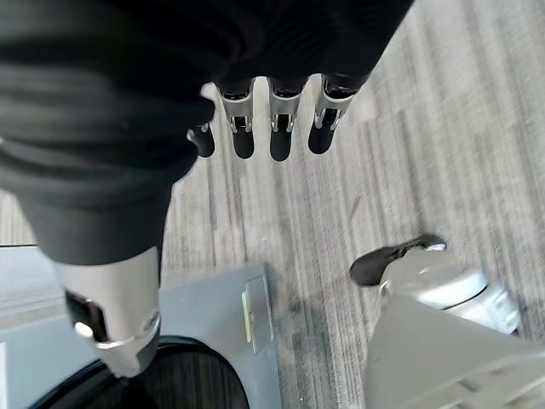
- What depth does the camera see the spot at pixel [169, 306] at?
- 0.361 metres or so.
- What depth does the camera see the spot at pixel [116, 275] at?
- 0.068 metres or so.
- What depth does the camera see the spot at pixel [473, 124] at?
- 0.511 metres or so.
